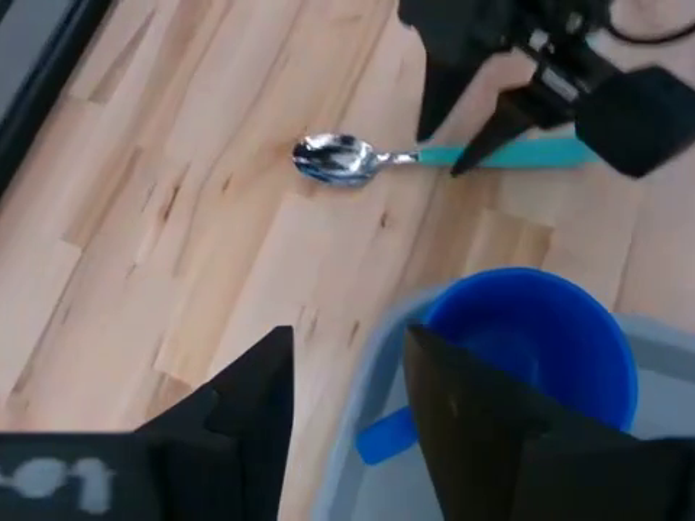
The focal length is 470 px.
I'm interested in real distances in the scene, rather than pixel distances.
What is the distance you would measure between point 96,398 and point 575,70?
341mm

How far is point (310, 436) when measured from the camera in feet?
0.933

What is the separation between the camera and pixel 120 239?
33.9 cm

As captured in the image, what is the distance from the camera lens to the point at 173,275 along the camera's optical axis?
32.5 cm

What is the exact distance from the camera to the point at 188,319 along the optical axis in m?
0.315

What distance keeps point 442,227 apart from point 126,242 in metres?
0.227

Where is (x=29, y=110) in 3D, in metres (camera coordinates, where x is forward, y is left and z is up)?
(0.370, 0.266, 0.126)

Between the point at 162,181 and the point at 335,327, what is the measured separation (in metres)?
0.175

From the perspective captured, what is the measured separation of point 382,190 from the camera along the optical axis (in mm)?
326

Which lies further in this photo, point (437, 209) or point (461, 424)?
point (437, 209)

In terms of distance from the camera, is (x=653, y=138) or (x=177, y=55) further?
(x=177, y=55)

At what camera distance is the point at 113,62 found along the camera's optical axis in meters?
0.388

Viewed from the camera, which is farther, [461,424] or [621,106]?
[621,106]

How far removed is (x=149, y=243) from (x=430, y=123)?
21.3 cm

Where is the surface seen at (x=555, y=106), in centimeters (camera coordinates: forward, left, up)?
(23.0, -9.8, 7.3)

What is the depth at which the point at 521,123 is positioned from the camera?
24.7 centimetres

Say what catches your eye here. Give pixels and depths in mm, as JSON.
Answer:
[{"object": "cup", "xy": [524, 348], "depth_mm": 264}]

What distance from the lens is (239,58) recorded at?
37.4 cm
